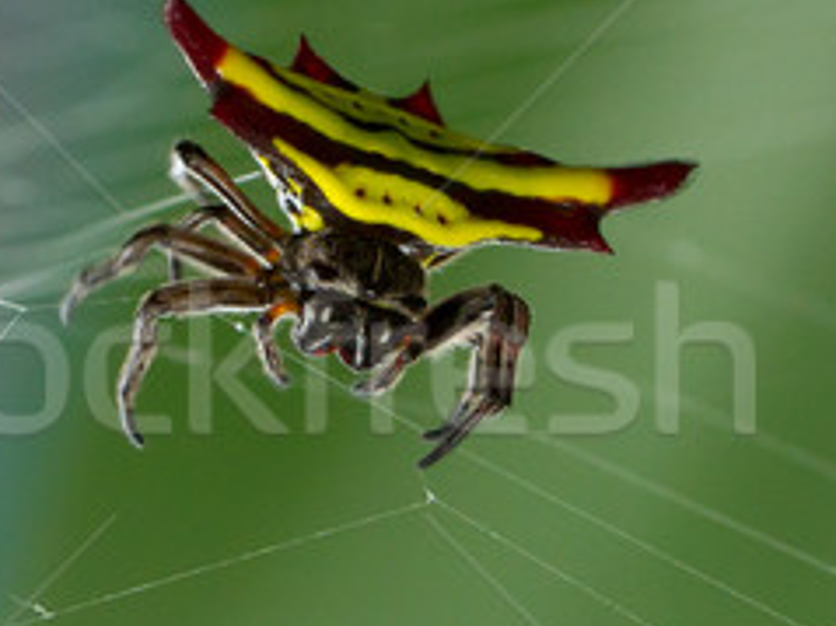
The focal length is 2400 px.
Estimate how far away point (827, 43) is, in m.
0.051
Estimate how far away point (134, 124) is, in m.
0.057
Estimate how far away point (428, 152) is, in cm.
4.9
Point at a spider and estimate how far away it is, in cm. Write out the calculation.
Position in the image: (355, 225)
Edges: (89, 267), (676, 190)
Apparent span = √((676 − 89)² + (267 − 190)²) = 592 px
True span ≈ 1.3 cm
Depth = focal length × true span ÷ apparent span = 2400 × 1.3 ÷ 592 = 5.3 cm
